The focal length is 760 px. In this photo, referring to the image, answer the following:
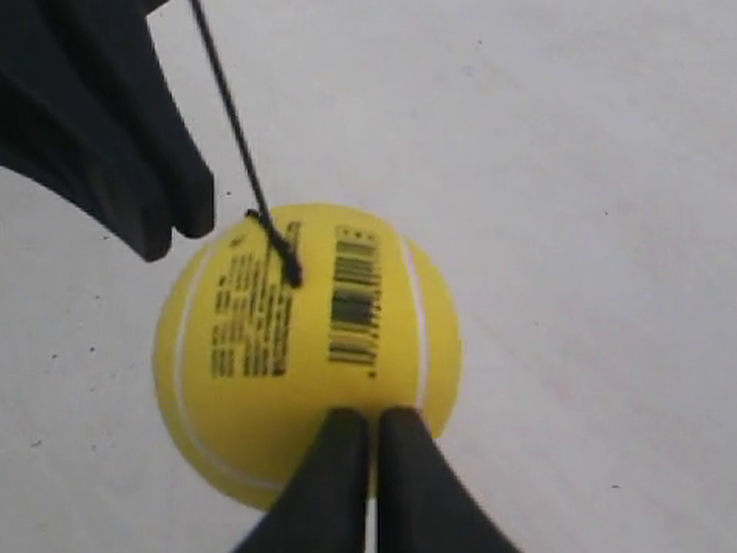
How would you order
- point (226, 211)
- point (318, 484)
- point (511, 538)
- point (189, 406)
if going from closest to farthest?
point (318, 484) < point (189, 406) < point (511, 538) < point (226, 211)

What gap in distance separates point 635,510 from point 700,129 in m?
0.17

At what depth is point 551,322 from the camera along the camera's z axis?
0.854ft

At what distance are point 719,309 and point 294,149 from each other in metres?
0.18

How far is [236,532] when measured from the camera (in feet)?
0.74

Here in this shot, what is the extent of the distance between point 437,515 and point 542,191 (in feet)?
0.77

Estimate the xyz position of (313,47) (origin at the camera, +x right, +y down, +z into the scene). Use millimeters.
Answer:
(-28, -118, 393)

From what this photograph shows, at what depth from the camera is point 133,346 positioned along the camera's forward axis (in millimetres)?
278

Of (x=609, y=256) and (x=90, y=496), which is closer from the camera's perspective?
(x=90, y=496)

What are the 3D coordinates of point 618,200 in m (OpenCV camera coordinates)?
(0.097, -0.029, 0.293)

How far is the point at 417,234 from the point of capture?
29.6 cm

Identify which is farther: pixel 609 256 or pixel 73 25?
pixel 609 256

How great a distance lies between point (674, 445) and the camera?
226mm

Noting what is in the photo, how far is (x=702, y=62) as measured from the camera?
0.34m

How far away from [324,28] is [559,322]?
8.82 inches

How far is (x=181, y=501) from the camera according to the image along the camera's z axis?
0.23 metres

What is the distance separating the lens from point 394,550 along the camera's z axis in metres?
0.08

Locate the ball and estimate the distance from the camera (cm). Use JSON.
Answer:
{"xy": [305, 344], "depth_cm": 11.8}
